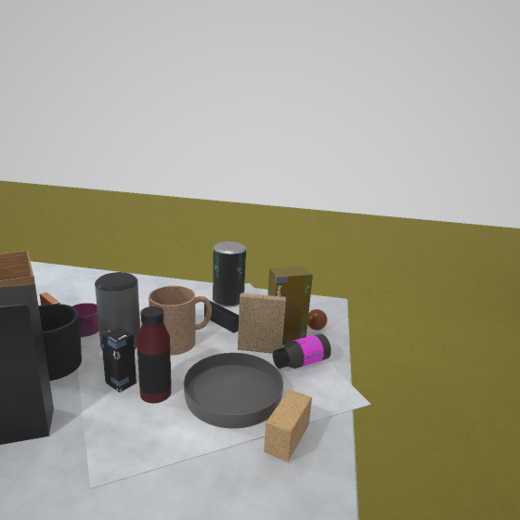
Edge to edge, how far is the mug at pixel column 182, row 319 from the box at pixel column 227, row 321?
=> 3.4cm
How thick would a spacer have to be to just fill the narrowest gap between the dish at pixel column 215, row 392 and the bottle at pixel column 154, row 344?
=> 1.8cm
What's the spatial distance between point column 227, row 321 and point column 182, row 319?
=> 11.7cm
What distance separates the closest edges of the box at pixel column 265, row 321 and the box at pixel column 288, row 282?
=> 0.8cm
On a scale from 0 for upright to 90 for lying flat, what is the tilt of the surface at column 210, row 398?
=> 90°
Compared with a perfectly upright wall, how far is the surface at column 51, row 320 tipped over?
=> 2°
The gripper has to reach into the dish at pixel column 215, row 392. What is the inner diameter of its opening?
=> 14.1cm
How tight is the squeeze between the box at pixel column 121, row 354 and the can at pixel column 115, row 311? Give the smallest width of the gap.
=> 5.2cm
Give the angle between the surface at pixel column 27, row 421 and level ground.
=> 90°
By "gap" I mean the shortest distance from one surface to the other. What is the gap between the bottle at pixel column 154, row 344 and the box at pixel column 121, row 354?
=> 1.6cm
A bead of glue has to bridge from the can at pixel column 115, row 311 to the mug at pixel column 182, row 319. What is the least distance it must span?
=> 1.6cm
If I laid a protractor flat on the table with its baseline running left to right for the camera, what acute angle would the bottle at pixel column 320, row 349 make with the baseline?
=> 29°
